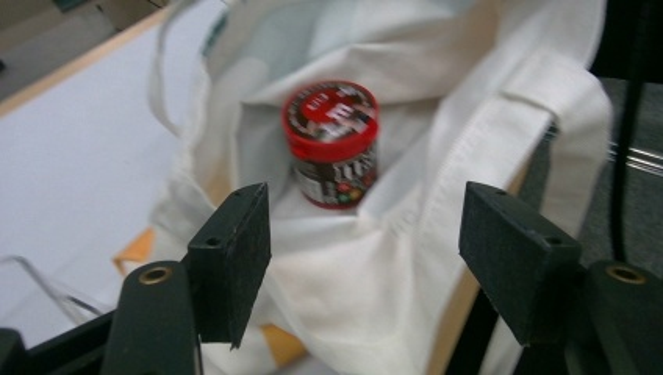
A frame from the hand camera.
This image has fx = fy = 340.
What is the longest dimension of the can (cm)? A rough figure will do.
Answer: 9
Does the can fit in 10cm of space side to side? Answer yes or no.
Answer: yes
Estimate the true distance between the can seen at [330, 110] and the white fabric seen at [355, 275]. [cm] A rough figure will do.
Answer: 10
